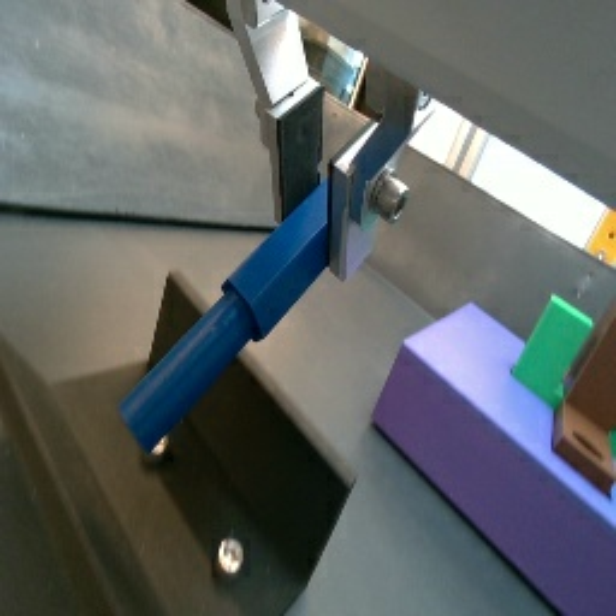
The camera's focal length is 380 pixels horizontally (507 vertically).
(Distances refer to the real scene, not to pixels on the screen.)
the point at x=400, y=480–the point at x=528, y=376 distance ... 13.6 centimetres
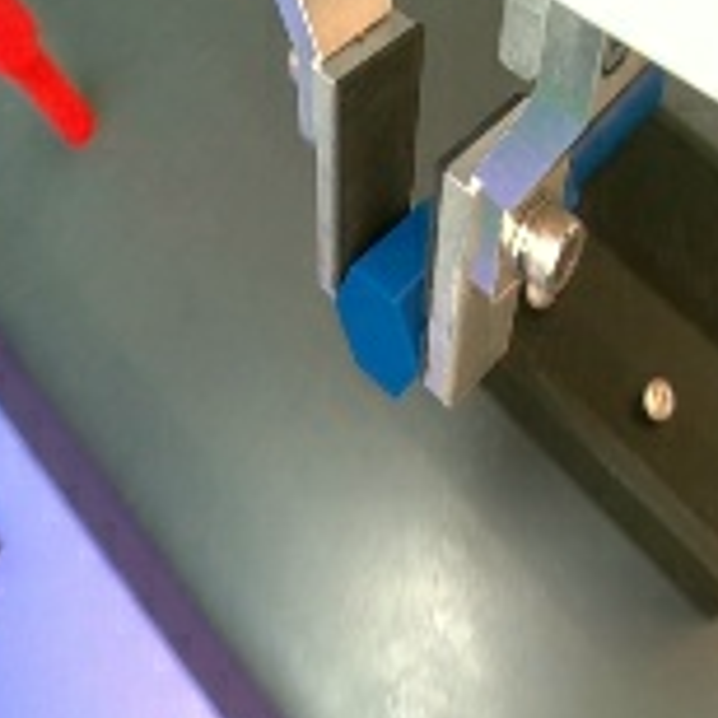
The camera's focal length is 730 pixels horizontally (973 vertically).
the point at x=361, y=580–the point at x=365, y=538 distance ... 1.2 centimetres
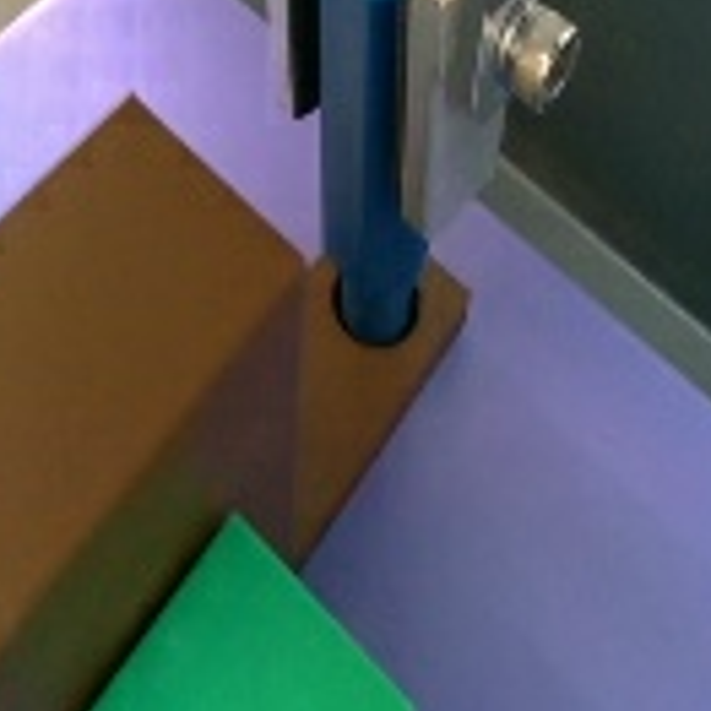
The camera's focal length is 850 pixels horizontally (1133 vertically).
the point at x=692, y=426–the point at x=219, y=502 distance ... 12.0 centimetres
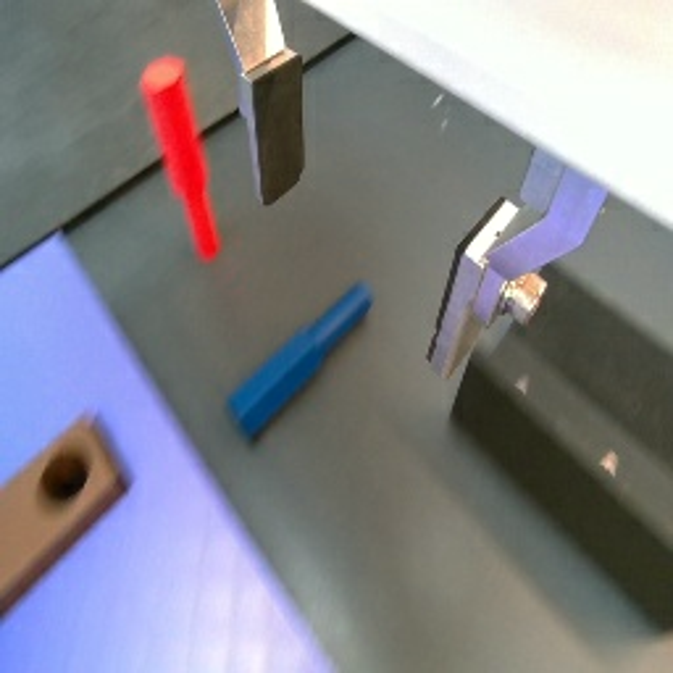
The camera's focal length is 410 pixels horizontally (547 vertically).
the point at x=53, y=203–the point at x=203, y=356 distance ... 15.6 centimetres
